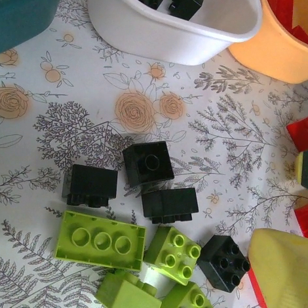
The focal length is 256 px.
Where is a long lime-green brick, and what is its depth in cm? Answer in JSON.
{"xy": [100, 240], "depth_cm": 18.4}
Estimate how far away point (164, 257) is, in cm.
18.3
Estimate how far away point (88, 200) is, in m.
0.18
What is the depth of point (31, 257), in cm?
17.1
